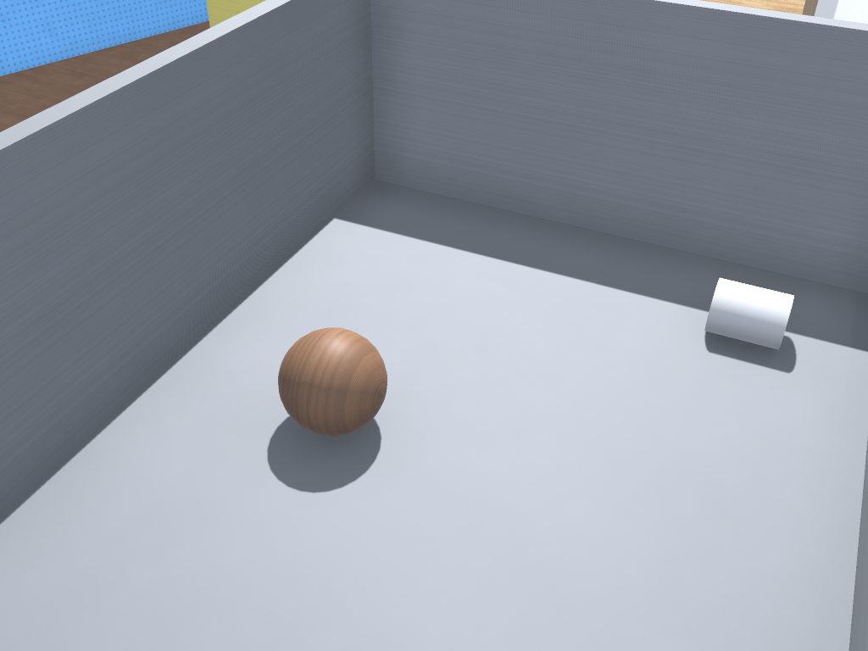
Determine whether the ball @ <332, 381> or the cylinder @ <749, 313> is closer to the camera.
the ball
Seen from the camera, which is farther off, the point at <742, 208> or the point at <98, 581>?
the point at <742, 208>
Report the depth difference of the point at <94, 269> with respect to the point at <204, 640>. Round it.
6 centimeters
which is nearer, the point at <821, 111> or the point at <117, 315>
the point at <117, 315>
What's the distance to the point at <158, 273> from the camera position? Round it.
49 centimeters
